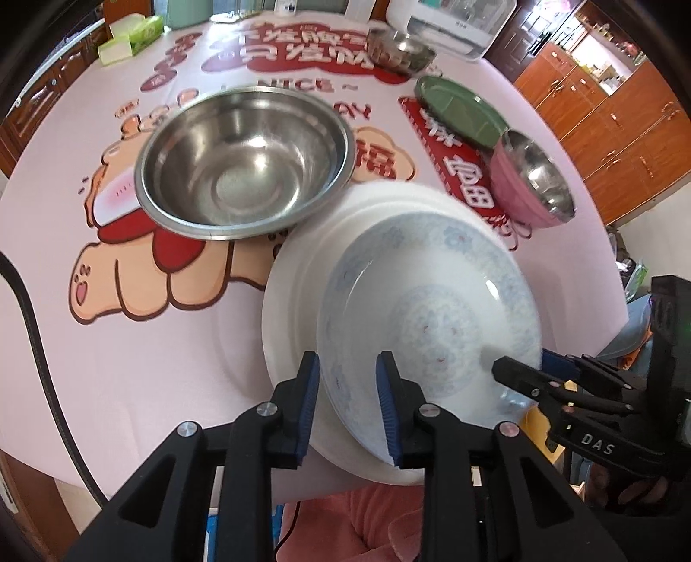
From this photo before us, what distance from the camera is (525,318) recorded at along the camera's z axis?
180 mm

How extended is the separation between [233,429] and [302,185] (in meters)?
0.179

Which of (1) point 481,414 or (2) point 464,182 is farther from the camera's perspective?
(2) point 464,182

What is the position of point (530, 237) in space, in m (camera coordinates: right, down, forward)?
(0.226, -0.068, 0.260)

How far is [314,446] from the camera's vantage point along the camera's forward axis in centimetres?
13.5

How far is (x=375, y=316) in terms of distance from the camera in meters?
0.174

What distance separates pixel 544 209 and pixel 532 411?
0.185 metres

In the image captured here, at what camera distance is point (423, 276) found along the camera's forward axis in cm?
19.1

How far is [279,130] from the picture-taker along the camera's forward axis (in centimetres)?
18.8

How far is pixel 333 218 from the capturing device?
17.5 centimetres

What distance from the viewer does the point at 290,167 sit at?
19.8 centimetres

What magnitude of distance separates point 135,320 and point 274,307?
105 mm

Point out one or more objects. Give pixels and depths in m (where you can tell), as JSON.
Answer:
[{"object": "patterned blue-and-white plate", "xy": [432, 320], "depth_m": 0.185}, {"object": "green plate", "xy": [460, 110], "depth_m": 0.297}, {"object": "green tissue box", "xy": [138, 34]}, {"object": "smaller steel bowl", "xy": [399, 49]}, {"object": "larger plain white plate", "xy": [293, 302], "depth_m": 0.154}, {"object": "large steel bowl", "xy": [243, 159], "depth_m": 0.192}]

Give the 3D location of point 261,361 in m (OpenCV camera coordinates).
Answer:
(-0.052, 0.043, 0.159)

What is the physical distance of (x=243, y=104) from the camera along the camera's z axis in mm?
167

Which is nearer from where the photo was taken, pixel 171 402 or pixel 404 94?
pixel 171 402
